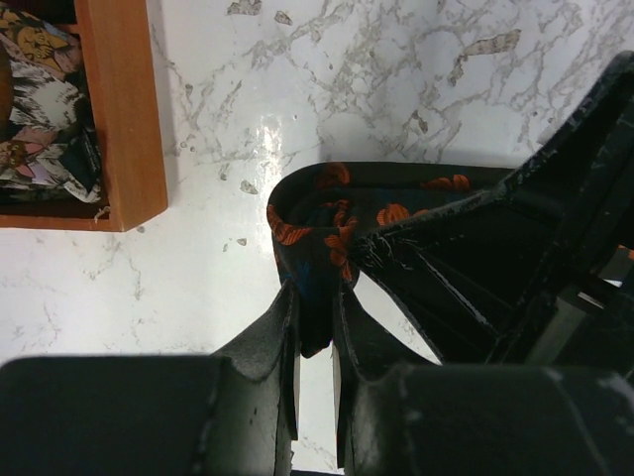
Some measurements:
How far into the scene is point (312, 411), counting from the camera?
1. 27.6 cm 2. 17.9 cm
1. 27.6 cm
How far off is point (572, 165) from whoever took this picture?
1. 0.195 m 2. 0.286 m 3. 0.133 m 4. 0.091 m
4. 0.091 m
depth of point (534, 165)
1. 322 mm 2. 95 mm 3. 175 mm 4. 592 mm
2. 95 mm
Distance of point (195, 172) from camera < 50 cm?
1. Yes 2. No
1. Yes
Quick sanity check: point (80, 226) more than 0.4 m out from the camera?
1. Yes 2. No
2. No
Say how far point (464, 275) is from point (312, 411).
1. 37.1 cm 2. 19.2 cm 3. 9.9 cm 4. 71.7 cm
2. 19.2 cm
